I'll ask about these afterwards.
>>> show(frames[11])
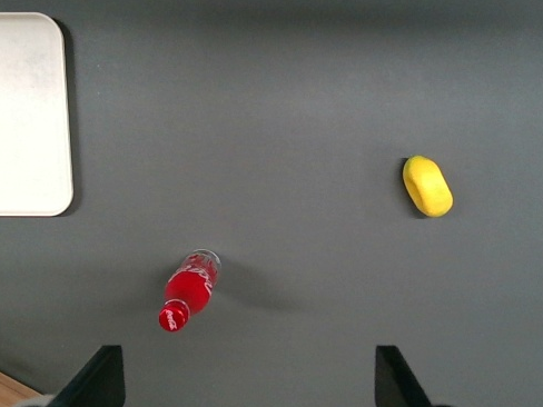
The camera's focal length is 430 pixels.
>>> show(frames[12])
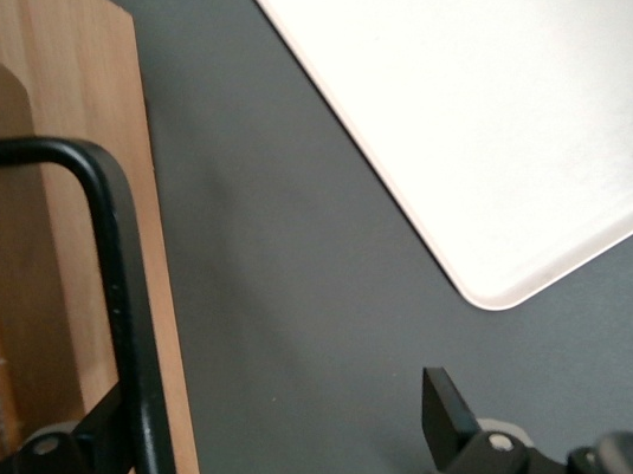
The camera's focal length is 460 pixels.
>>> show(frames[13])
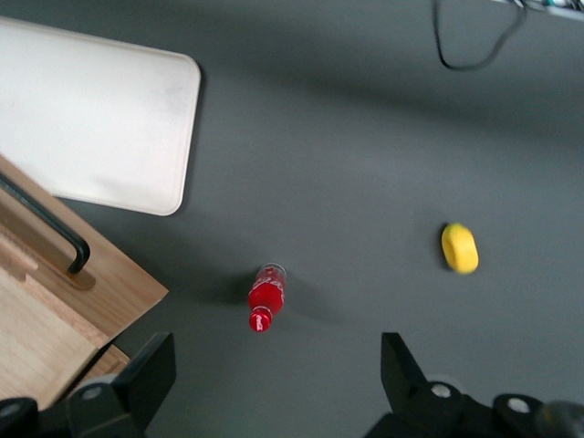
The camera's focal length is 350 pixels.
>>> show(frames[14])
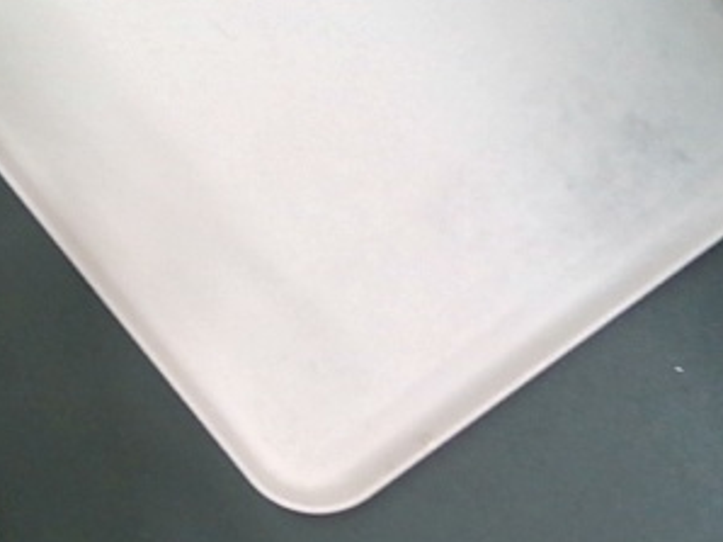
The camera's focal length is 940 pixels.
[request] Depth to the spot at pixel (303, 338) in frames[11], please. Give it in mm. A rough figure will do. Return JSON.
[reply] {"answer_mm": 630}
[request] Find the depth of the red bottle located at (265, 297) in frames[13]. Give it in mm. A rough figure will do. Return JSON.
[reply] {"answer_mm": 495}
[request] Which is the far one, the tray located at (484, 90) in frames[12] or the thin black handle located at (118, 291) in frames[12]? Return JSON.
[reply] {"answer": "tray"}
